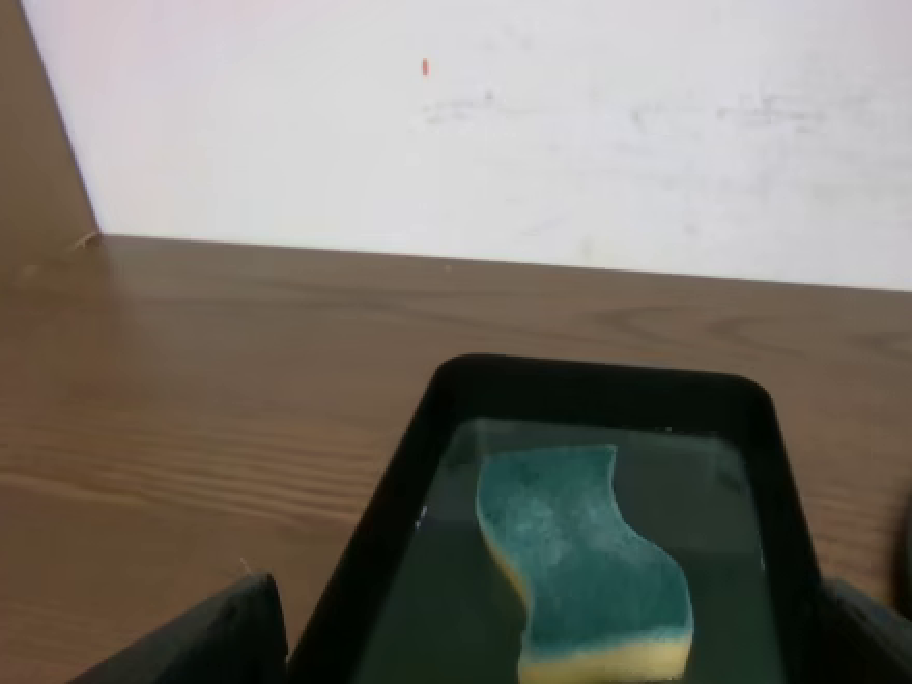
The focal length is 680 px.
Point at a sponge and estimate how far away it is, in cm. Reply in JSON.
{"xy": [602, 583], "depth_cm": 26.5}
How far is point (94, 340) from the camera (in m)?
0.485
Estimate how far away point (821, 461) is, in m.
0.382
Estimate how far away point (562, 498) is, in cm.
30.3
